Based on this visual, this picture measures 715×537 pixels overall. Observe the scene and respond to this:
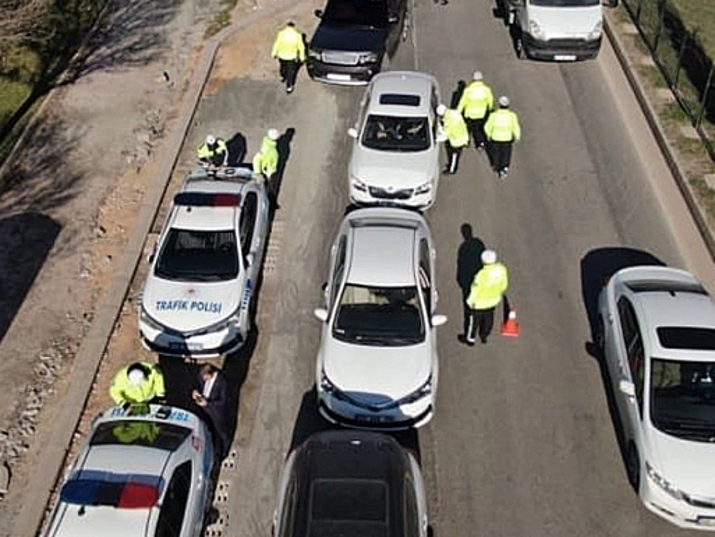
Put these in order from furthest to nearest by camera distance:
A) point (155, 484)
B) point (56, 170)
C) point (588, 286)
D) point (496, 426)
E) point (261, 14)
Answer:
point (261, 14), point (56, 170), point (588, 286), point (496, 426), point (155, 484)

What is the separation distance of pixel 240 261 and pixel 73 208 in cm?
476

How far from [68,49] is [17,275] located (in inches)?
347

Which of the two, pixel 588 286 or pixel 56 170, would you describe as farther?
pixel 56 170

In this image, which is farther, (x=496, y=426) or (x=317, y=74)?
(x=317, y=74)

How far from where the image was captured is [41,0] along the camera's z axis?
60.6 feet

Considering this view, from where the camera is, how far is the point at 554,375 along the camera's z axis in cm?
1440

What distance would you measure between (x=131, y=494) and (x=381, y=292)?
470cm

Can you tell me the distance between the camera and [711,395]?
1235 cm

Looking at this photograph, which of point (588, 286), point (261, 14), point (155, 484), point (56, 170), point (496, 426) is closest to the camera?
point (155, 484)

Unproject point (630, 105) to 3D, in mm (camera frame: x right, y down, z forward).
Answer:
(5968, -3564, 21006)

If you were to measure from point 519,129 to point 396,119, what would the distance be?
2615 millimetres

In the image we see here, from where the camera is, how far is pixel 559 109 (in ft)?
67.6

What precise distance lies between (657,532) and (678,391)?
1804 mm

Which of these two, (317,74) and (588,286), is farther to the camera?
(317,74)

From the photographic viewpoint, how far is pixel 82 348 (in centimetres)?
1498

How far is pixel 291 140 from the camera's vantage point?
19.5 metres

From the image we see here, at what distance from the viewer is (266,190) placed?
17.3 metres

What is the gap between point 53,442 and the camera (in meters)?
13.5

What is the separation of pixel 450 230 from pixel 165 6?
11.6m

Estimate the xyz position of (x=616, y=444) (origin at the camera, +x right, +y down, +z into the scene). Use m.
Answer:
(3.61, 2.45, 13.39)

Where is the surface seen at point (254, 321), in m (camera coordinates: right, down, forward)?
(-1.66, 0.85, 15.30)

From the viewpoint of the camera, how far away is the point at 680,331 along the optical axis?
12.9 metres
